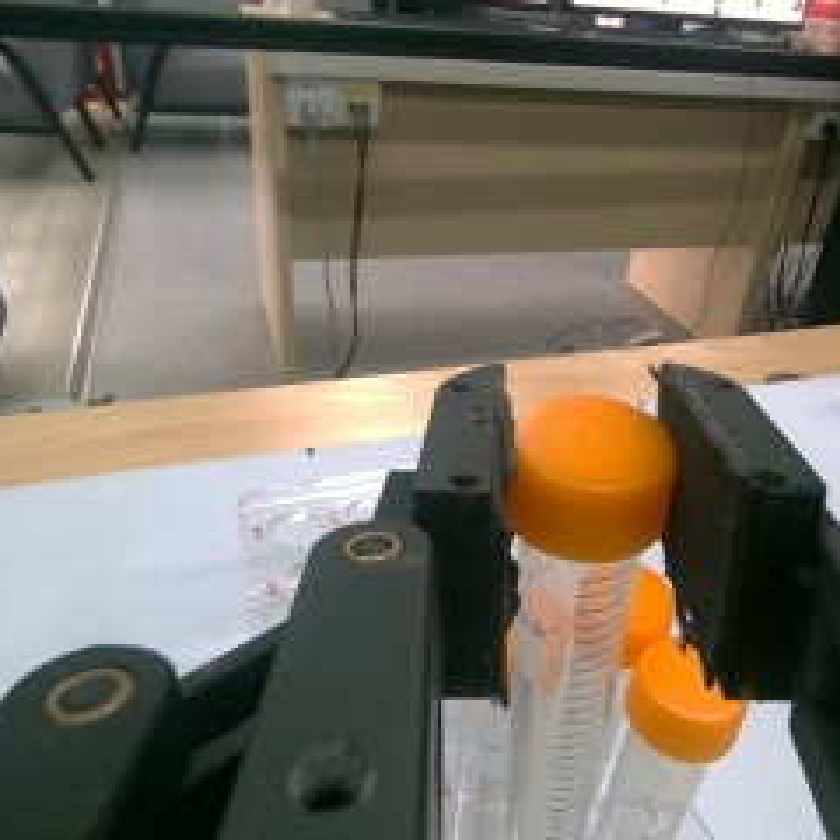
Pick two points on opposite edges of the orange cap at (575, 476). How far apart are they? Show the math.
Real size: about 2.0 cm
Edges: (518, 470), (671, 488)
Size in pixels = sqrt((671 - 518)^2 + (488 - 470)^2) = 154 px
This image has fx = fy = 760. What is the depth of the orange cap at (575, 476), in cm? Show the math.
Depth = focal length * real size / size in pixels = 760 * 2.0 / 154 = 9.9 cm
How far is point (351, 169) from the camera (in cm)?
145.6
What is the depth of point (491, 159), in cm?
153.7
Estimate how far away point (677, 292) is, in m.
2.22
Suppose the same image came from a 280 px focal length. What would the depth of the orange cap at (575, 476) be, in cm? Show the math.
Depth = focal length * real size / size in pixels = 280 * 2.0 / 154 = 3.6 cm
